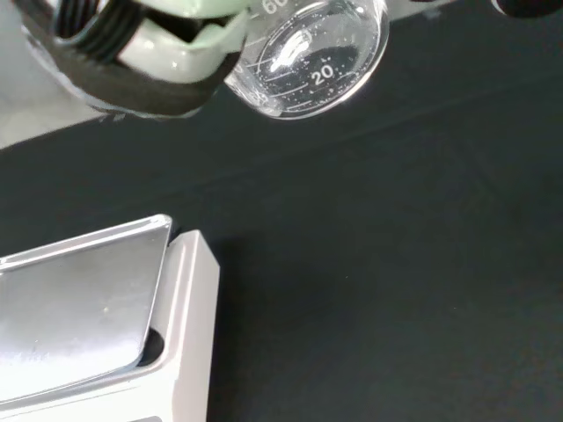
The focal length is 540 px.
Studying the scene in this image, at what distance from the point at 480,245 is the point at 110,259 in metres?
0.293

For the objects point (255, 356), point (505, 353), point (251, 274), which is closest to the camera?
point (505, 353)

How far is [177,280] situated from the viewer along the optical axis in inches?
15.96

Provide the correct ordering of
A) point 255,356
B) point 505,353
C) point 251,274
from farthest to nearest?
point 251,274, point 255,356, point 505,353

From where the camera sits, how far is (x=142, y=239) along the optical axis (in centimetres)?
43.9

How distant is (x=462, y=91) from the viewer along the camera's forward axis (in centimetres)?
61.2

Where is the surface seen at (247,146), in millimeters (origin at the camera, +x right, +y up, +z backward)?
(-45, 82, -667)

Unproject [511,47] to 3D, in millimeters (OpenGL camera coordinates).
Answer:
(275, 200, -658)

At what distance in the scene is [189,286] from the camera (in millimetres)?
405

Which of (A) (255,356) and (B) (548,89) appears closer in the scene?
(A) (255,356)

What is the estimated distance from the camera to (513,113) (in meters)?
0.549

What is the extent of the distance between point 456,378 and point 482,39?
0.503 m

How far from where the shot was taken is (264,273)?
1.559 feet

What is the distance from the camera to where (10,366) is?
37.2cm

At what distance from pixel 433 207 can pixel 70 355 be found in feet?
1.025

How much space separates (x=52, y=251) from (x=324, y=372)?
253 mm

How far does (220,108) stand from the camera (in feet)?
2.567

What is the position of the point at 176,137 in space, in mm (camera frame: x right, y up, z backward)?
(-150, 104, -751)

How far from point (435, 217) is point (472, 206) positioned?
0.105 feet

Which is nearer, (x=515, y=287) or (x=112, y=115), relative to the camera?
(x=515, y=287)

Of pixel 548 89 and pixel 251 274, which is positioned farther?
pixel 548 89

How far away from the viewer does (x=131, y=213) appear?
626mm

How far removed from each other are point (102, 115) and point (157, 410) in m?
0.677
